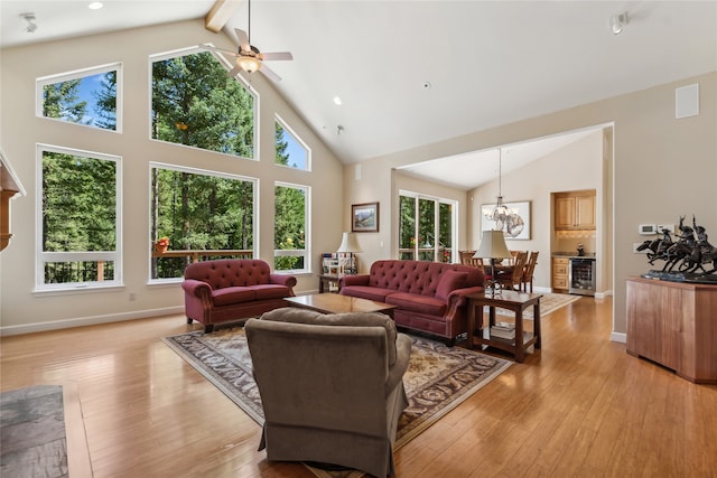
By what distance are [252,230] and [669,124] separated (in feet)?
20.2

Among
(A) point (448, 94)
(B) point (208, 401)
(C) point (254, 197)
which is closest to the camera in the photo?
(B) point (208, 401)

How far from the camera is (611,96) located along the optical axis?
13.2 feet

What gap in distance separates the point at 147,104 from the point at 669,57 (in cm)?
663

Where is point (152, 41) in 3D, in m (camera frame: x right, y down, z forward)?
(-3.15, -3.02, 5.06)

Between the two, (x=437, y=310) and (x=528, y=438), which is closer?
(x=528, y=438)

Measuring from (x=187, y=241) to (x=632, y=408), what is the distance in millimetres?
5884

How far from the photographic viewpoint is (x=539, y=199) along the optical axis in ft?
27.0

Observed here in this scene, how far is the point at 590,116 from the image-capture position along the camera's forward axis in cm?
419

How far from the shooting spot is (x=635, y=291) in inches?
136

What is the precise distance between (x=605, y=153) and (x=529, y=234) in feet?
7.68

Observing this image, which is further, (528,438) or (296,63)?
(296,63)

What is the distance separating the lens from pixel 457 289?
3918 millimetres

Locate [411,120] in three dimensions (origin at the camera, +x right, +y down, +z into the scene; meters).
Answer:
(0.91, -2.04, 5.67)

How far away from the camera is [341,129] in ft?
21.9

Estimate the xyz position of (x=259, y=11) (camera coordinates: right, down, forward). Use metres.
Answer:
(-1.50, -3.44, 5.00)

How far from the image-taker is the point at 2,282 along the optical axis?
13.0 ft

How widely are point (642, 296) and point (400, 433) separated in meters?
3.02

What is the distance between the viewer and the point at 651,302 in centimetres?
328

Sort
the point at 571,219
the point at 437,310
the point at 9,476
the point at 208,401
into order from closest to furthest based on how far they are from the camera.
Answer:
the point at 9,476
the point at 208,401
the point at 437,310
the point at 571,219

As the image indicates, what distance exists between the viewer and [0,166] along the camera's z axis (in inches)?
69.6

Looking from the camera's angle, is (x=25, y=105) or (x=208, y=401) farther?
(x=25, y=105)

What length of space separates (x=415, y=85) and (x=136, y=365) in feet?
16.3
